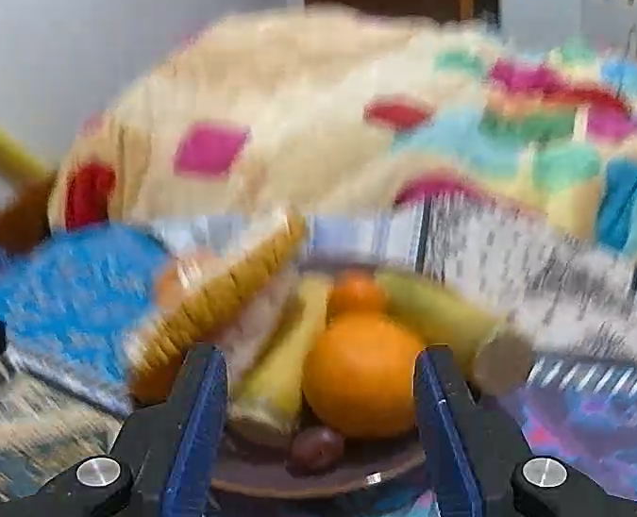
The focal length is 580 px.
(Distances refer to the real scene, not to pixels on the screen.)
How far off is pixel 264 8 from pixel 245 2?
17.8 cm

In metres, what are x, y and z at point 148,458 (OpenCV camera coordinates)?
(-0.026, 0.031, 0.084)

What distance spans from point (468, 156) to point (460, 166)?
4.0cm

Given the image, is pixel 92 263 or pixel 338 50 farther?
pixel 338 50

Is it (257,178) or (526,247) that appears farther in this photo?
(257,178)

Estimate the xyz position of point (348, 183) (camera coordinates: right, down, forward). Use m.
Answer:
(0.030, -0.076, 0.587)

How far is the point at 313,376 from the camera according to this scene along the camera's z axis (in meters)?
0.265

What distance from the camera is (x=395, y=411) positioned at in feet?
0.816

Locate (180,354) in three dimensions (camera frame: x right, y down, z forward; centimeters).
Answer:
(-6.2, 4.3, 25.6)

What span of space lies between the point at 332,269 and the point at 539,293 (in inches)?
6.10

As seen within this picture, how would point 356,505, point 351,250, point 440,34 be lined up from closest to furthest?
1. point 356,505
2. point 351,250
3. point 440,34

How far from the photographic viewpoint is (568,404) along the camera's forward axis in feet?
0.921

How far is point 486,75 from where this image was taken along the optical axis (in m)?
0.879

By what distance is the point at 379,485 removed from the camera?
0.838 feet

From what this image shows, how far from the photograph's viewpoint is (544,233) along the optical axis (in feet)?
1.567

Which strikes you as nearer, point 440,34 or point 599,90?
point 599,90

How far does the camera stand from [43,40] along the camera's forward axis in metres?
1.430

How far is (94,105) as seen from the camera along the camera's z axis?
5.502 feet

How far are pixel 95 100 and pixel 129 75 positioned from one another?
7.23 inches

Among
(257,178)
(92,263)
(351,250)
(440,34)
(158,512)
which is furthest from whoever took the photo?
(440,34)

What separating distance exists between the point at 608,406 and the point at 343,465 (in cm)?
14.2

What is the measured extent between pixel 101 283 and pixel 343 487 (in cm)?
27.1

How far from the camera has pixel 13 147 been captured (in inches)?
53.63
